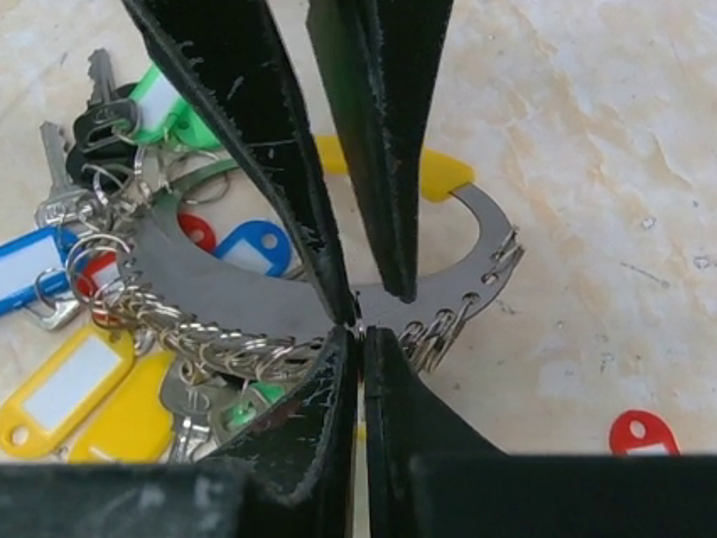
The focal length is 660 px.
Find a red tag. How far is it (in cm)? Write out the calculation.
Position in the image: (638, 432)
Opposite edges: (609, 432), (672, 432)
Span in pixels = 672 - 609 = 63 px
True span ≈ 2.1 cm
Distance from the camera = focal length · true span / span in pixels = 660 · 2.1 / 63 = 22.0 cm
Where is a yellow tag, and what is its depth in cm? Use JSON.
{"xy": [90, 365], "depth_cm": 20.9}
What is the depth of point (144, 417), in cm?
20.2
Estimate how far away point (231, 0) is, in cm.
9.1
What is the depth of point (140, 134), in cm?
23.5
